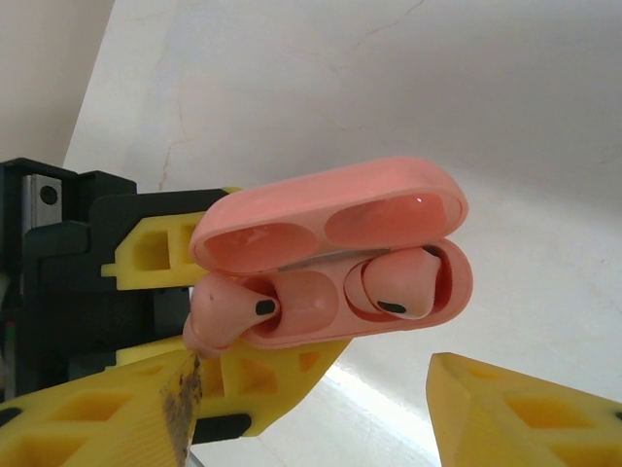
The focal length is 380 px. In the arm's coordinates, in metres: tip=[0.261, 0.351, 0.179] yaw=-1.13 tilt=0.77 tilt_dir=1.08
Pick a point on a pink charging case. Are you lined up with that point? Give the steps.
Pink charging case: pixel (330, 312)
Going straight down, the gripper lands at: (340, 360)
Error right in the image ≈ 0.005 m (measured in the arm's xy plane; from this camera angle, the point appears left of the landing spot)
Error up in the image ≈ 0.014 m
Image right, in the arm's axes = (cos(yaw), sin(yaw)) = (cos(-1.13), sin(-1.13)) = (0.427, -0.904)
Image up, in the arm's axes = (-sin(yaw), cos(yaw)) = (0.904, 0.427)
Move = error right * image right + error up * image up = 0.005 * (0.427, -0.904) + 0.014 * (0.904, 0.427) = (0.015, 0.001) m
New position = tip + move = (0.261, 0.351) + (0.015, 0.001) = (0.276, 0.352) m
Distance to move = sqrt(0.015^2 + 0.001^2) = 0.015 m
Lined up (within 0.02 m)? 0.015 < 0.02, so yes
